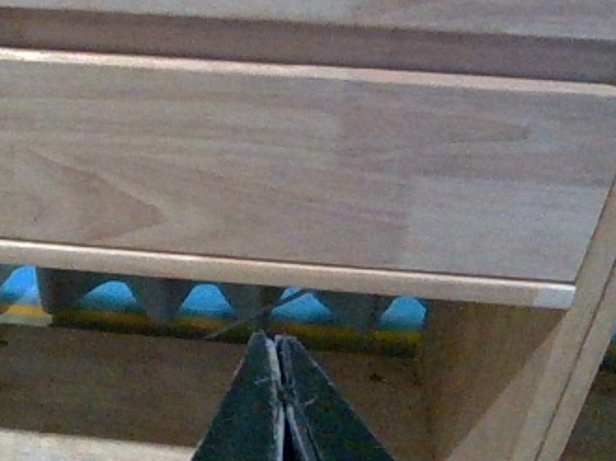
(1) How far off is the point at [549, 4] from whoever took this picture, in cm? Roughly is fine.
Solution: ~39 centimeters
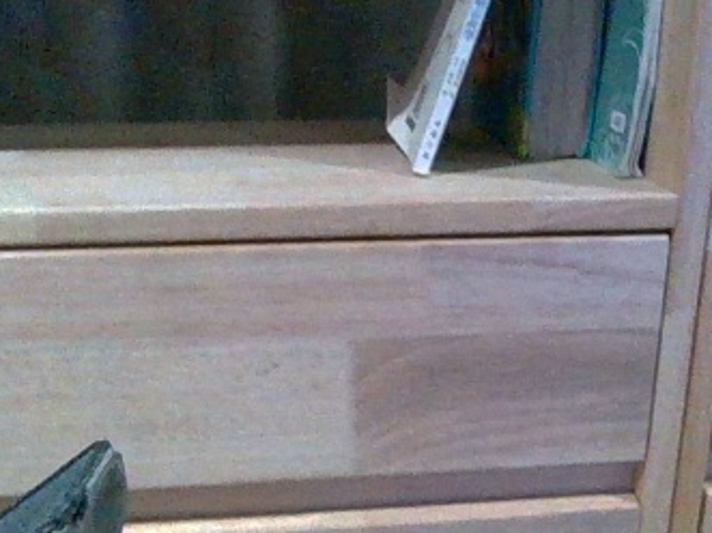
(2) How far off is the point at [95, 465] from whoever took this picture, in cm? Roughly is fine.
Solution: ~9 centimeters
